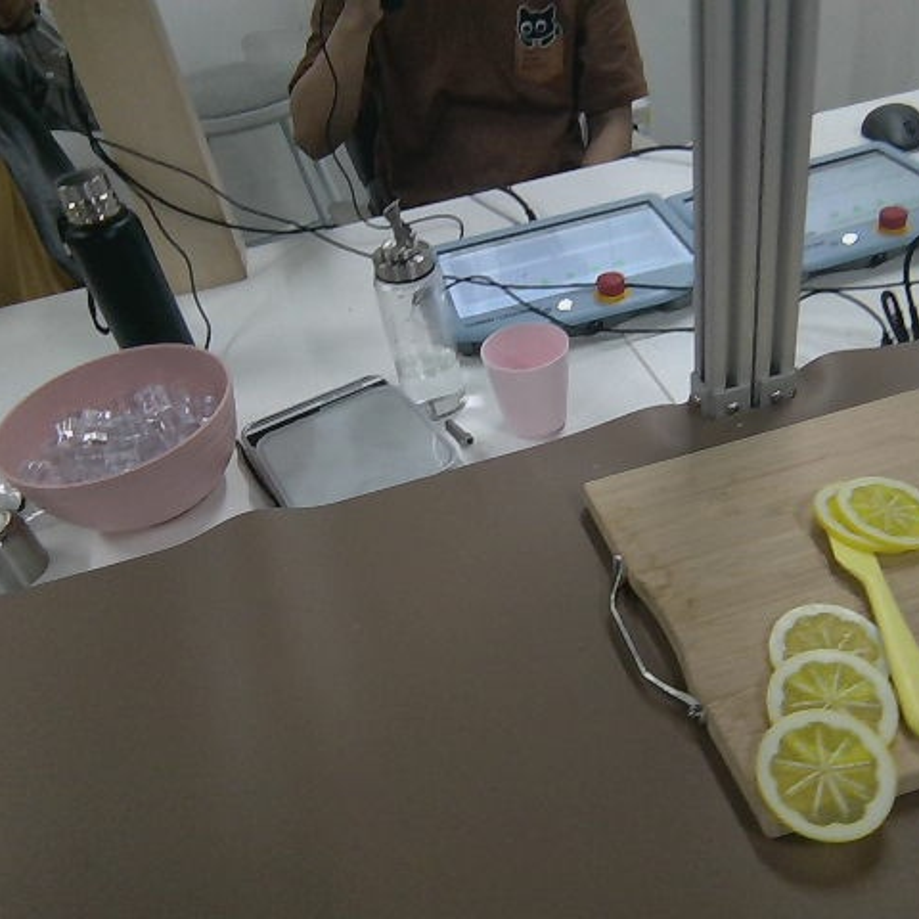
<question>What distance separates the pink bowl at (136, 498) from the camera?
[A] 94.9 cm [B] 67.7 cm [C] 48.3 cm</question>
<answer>B</answer>
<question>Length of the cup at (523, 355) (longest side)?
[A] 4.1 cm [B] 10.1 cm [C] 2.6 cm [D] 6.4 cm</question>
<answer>B</answer>
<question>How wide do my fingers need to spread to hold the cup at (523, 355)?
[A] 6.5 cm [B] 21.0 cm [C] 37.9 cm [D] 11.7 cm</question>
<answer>A</answer>
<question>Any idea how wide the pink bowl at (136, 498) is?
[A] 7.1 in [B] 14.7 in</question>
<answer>A</answer>
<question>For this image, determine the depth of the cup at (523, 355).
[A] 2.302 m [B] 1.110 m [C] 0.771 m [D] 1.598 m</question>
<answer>C</answer>
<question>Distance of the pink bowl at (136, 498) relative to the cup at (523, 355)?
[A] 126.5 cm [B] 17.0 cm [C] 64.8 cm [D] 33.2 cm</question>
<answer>D</answer>
